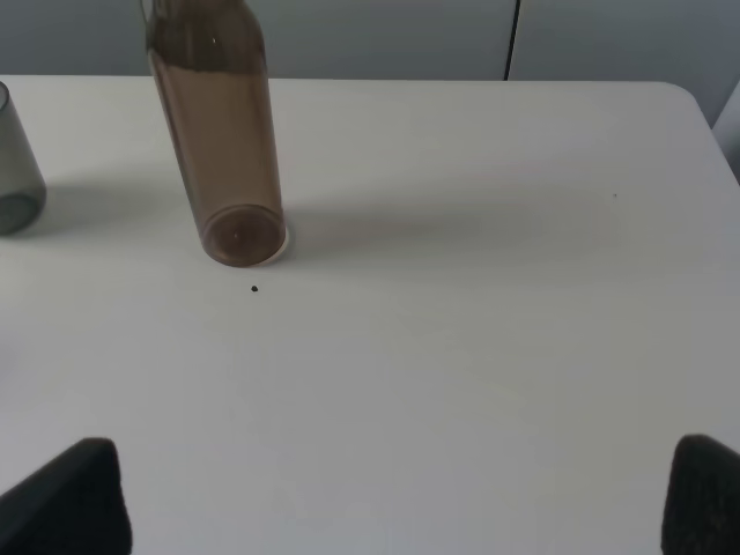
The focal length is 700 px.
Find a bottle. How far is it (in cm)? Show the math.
Location: (221, 139)
Edges: (171, 136), (272, 124)
Size in pixels = sqrt((272 - 171)^2 + (136 - 124)^2) = 102 px
True size ≈ 5.9 cm
Depth = focal length * true size / size in pixels = 700 * 5.9 / 102 = 40.5 cm
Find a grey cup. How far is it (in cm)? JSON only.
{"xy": [17, 168], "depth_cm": 49.2}
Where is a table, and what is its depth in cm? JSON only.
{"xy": [486, 290], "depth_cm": 49.4}
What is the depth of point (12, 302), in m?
0.471
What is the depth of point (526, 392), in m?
0.441
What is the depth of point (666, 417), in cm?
43.5
